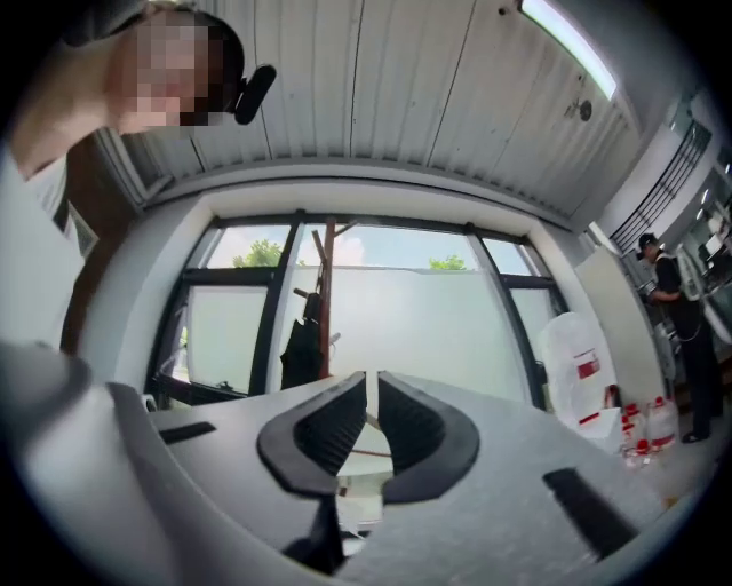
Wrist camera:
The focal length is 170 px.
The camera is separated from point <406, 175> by 1.291 meters.
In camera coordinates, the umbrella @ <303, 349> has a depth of 0.306 meters.
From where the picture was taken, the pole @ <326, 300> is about 0.404 meters away.
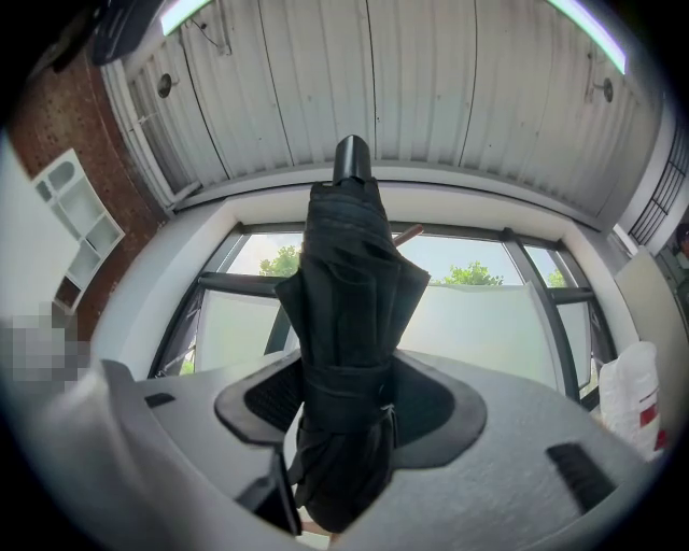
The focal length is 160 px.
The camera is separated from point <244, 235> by 1.520 meters.
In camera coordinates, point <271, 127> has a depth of 1.024 meters.
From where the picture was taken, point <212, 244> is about 1.211 meters away.
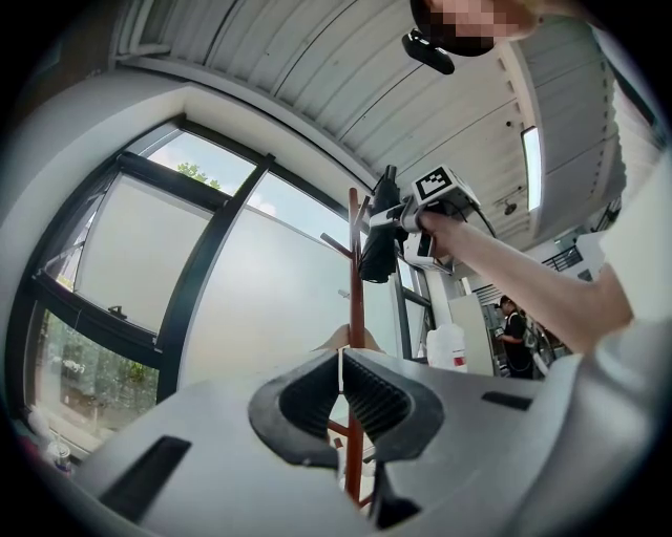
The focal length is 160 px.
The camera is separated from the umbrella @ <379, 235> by 0.323 meters.
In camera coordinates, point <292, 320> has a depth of 0.863 meters.
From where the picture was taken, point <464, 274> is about 2.689 meters away.
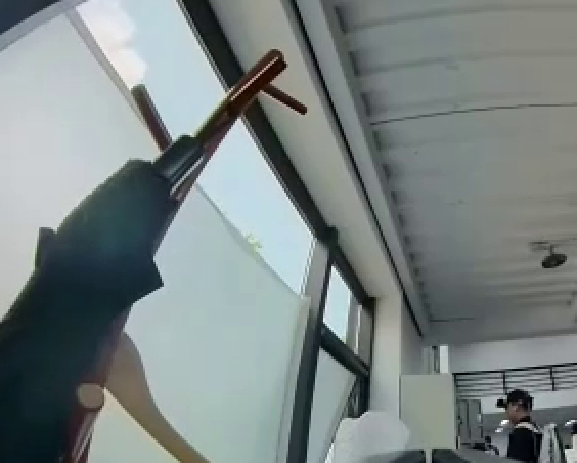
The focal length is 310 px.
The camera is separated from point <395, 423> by 0.894 meters.
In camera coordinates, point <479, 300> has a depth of 2.712 meters.
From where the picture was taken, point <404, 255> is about 2.286 meters away.
